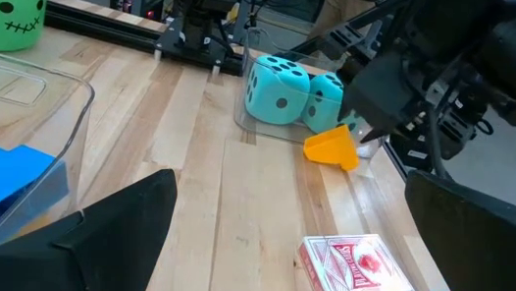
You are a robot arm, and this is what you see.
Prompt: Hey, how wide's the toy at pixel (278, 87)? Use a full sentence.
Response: To grasp the toy at pixel (278, 87), the gripper must open about 0.095 metres.

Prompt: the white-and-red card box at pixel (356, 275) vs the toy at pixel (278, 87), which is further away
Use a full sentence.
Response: Of the two, the white-and-red card box at pixel (356, 275) and the toy at pixel (278, 87), the farther is the toy.

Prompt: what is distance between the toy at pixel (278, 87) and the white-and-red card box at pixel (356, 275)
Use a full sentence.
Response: The white-and-red card box at pixel (356, 275) lies at a distance from the toy at pixel (278, 87) of about 0.265 metres.

